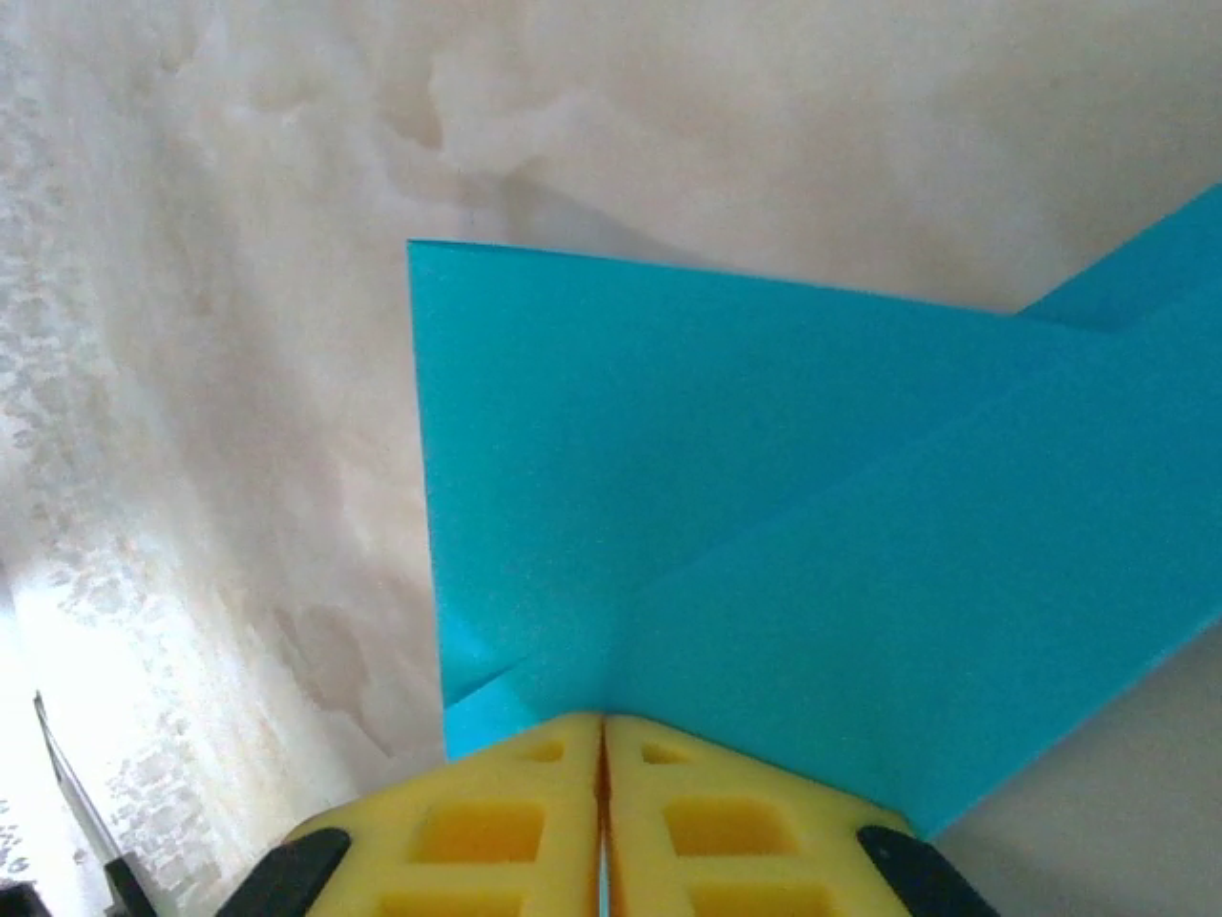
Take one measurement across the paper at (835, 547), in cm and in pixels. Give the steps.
Physical span ≈ 4.6 cm
Opposite edges: (819, 289), (850, 790)
Span in pixels = √((850 - 819)² + (790 - 289)²) = 502 px
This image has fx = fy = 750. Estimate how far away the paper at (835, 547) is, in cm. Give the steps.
Depth = focal length · physical span / span in pixels = 750 · 4.6 / 502 = 6.9 cm
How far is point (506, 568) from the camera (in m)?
0.094
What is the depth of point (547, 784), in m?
0.072
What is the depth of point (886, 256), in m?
0.056
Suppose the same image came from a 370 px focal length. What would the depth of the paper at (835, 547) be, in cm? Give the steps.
Depth = focal length · physical span / span in pixels = 370 · 4.6 / 502 = 3.4 cm
